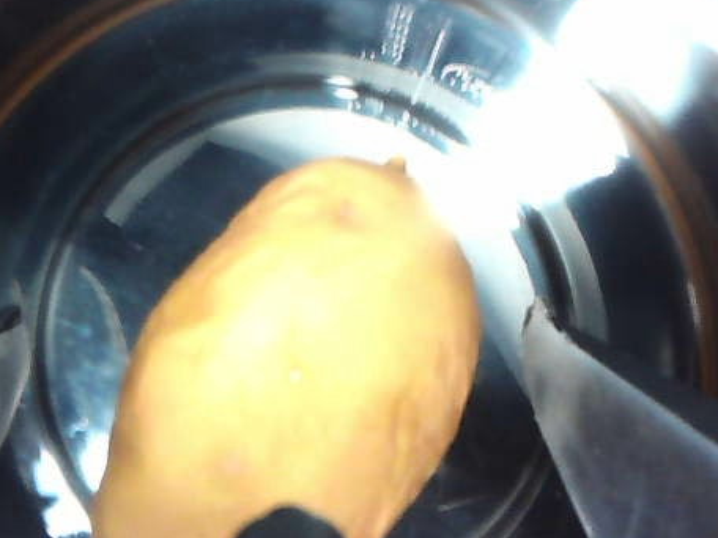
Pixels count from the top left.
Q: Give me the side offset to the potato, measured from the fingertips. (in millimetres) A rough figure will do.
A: Right: 4 mm
